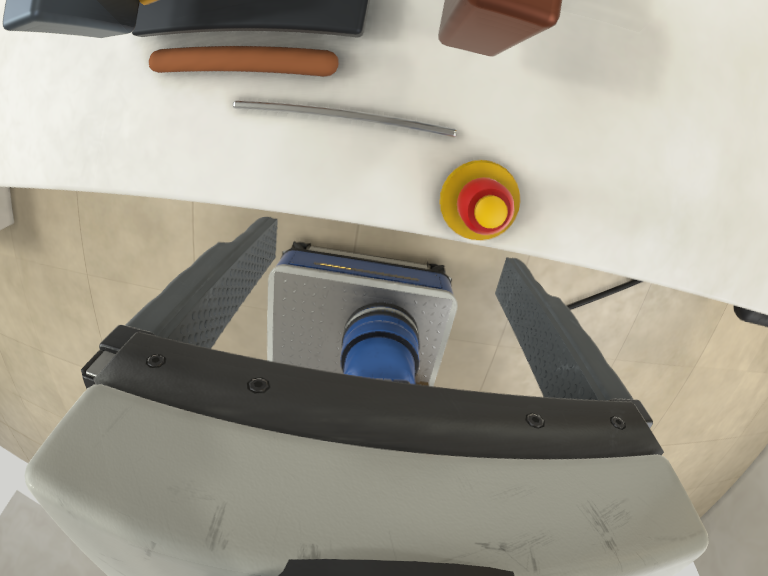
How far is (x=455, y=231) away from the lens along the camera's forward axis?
1.309 feet

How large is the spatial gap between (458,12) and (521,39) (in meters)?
0.043

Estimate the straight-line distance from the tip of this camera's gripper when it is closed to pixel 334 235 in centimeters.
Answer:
105.9

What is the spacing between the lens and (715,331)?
1.385 meters

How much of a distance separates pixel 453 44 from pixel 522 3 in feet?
0.364

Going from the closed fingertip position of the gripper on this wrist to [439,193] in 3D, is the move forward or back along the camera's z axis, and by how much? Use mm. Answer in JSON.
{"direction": "forward", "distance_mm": 189}

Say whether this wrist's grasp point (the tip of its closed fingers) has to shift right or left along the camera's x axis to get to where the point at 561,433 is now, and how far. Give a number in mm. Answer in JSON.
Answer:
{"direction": "right", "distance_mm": 35}

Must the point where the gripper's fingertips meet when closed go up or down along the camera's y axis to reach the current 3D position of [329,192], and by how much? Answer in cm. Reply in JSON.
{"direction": "up", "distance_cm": 8.6}

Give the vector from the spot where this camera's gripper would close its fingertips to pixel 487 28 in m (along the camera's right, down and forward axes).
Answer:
(0.055, -0.130, -0.033)

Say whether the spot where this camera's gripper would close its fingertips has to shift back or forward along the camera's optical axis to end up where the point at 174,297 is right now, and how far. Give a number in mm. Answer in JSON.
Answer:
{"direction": "back", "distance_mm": 96}

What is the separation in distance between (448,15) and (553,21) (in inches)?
3.08

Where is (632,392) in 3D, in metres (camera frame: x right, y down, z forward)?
(1.232, 0.518, 1.544)

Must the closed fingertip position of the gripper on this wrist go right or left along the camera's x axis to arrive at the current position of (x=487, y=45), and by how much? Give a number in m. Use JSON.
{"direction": "right", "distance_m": 0.067}

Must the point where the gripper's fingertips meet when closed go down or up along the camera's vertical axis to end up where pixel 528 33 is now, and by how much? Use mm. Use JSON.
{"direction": "up", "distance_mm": 121}

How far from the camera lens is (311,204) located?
40.5 centimetres

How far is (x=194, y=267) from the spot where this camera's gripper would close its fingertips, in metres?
0.107

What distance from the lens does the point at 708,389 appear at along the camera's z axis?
156.0 centimetres

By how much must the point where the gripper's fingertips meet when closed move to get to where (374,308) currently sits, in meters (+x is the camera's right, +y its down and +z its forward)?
(-0.028, 0.071, 0.775)

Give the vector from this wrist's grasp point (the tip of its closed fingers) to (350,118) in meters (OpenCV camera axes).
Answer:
(-0.037, -0.154, 0.148)

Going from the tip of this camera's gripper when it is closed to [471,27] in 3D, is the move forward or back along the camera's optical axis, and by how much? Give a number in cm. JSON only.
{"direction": "back", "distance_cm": 2.7}
